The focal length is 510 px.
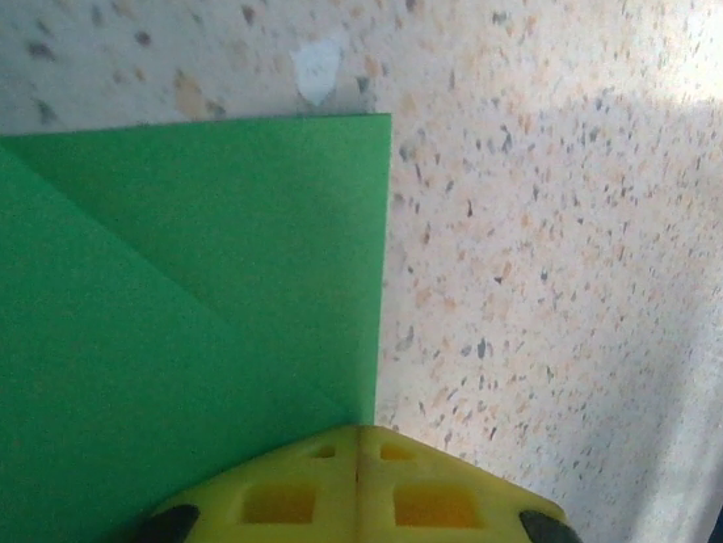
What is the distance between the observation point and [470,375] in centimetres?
11.6

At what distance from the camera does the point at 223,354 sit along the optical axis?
67 millimetres

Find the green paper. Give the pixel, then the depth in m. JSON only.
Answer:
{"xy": [127, 386], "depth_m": 0.059}

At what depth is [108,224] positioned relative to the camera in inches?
2.15

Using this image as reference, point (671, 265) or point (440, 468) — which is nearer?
point (440, 468)

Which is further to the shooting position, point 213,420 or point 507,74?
point 507,74

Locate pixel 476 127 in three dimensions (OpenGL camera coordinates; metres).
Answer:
(0.021, 0.026, -0.092)

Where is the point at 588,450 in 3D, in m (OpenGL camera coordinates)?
(0.083, -0.065, -0.188)

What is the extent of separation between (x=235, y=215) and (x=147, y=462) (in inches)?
1.30

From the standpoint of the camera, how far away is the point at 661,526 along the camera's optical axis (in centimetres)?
33.4

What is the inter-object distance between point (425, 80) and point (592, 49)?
54mm

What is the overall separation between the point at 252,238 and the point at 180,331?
0.01 meters

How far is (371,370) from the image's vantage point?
90mm

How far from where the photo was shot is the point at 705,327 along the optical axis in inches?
10.08

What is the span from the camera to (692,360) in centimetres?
25.7

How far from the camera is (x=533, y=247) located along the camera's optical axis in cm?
11.8

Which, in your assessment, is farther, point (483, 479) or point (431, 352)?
point (431, 352)

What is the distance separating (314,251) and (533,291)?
0.07 m
